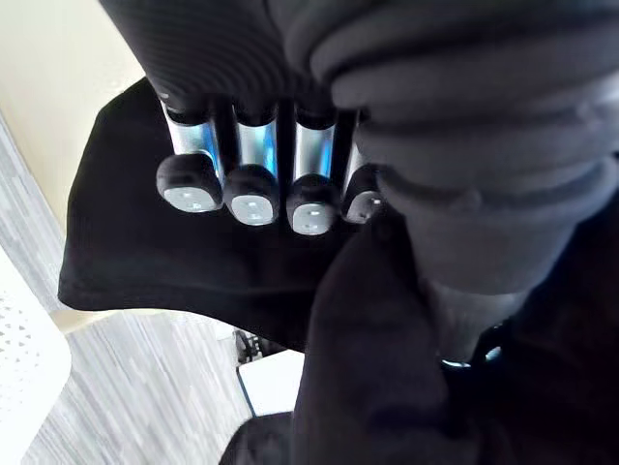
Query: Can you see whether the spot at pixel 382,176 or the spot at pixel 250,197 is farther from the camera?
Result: spot at pixel 250,197
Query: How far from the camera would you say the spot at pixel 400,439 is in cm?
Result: 6.4
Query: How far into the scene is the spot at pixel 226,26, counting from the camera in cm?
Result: 5.8
